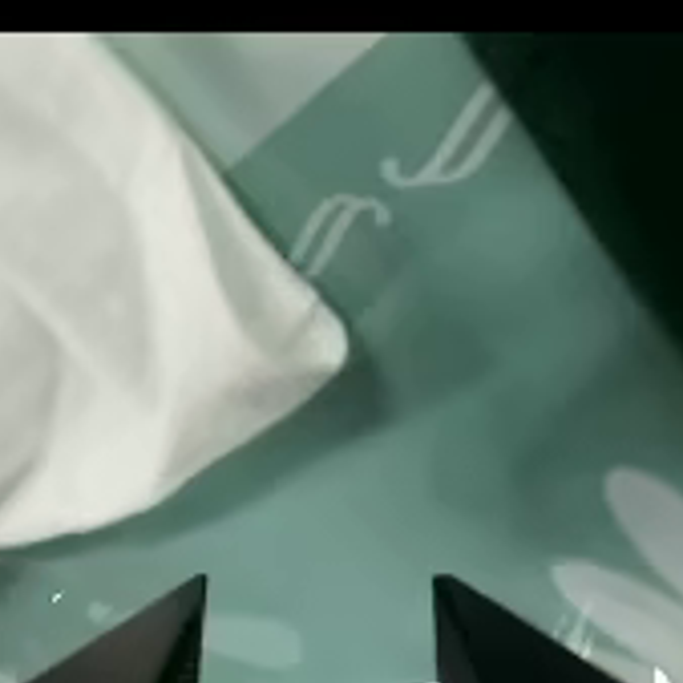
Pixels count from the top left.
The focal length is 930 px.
Can you tell how far the surface at (208,62) is from the camera in millimetres? Digits only.

167

Is the surface at (216,491) at a shallower depth than the surface at (608,240)?

no

What's the camera's distance to the surface at (345,620) in millimetres? Digits only.

209

How far are the surface at (519,280) and the surface at (216,491) from each other in millimetres? Digits only.

99

Which is at less depth: the surface at (519,280) or the surface at (107,103)?

surface at (519,280)

How far does the surface at (107,103) sit from the surface at (608,240) in millimetres? Digits only.

102

Please give distance of the surface at (187,583) from the surface at (345,620). [millimetres] Digits only.

43

Report the depth value at the surface at (187,583). [millimetres] Digits only.

184

